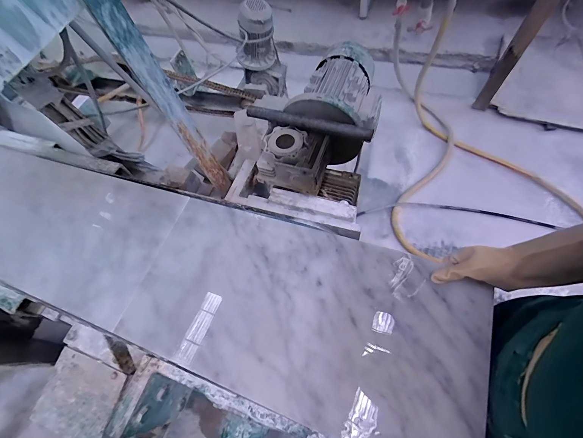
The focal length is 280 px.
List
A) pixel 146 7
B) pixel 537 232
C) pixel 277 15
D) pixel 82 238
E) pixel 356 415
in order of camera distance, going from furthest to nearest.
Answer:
pixel 277 15 → pixel 146 7 → pixel 537 232 → pixel 82 238 → pixel 356 415

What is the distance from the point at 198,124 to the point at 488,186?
1587 mm

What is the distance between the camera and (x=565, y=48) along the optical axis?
1.759m

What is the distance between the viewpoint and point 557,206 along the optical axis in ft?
4.291

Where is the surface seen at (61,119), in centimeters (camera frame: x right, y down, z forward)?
(-55.4, -23.9, 67.4)

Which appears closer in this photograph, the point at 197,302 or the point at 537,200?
the point at 197,302

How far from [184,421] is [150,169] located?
0.946 m

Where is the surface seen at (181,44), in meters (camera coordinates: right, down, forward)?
(-0.765, -1.211, 1.944)

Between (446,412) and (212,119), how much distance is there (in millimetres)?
1581

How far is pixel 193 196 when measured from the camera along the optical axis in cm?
64.2

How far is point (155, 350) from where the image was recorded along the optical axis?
49.3cm

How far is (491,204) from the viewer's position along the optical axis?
53.76 inches

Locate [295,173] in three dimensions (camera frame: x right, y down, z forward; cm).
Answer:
(0.9, -9.2, 56.3)

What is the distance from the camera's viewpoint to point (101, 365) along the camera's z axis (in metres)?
0.844

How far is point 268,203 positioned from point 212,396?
0.392 meters

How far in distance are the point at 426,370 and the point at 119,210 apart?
68.4 centimetres

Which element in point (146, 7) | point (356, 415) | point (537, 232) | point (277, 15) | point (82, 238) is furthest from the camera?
point (277, 15)

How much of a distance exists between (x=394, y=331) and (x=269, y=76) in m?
1.347

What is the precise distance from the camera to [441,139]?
5.298ft

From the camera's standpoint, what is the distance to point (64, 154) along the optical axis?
2.491ft

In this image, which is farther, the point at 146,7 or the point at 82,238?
the point at 146,7

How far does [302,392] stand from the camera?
431 mm

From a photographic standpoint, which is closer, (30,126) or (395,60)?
(30,126)
